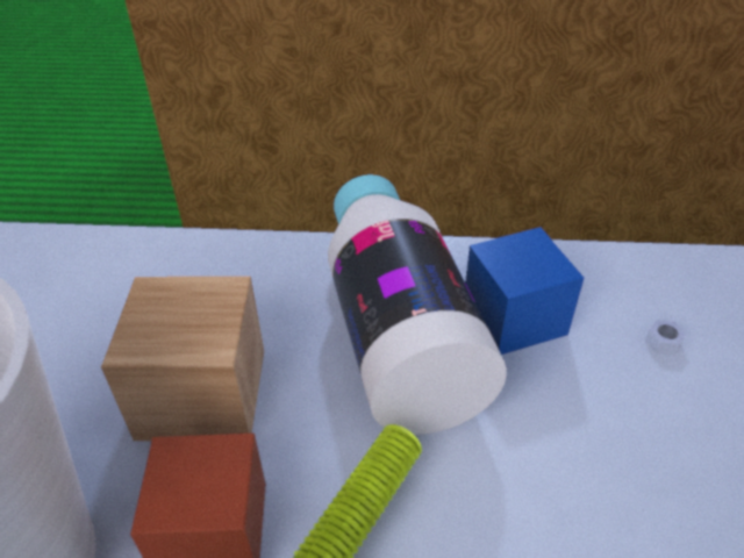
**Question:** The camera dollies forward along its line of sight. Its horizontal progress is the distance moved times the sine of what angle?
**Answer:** 47°

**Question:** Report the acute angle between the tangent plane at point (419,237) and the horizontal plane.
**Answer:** 19°

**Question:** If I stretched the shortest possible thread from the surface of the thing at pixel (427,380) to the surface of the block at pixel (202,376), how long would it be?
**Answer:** 3cm

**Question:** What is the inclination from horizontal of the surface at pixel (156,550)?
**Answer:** 90°

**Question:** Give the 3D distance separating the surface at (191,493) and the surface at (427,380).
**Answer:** 8cm

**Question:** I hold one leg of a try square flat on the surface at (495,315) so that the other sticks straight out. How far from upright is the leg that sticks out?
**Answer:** 90°

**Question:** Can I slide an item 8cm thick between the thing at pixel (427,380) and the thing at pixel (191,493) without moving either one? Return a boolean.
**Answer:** false

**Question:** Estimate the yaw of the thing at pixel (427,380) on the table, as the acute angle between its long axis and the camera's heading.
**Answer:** 13°

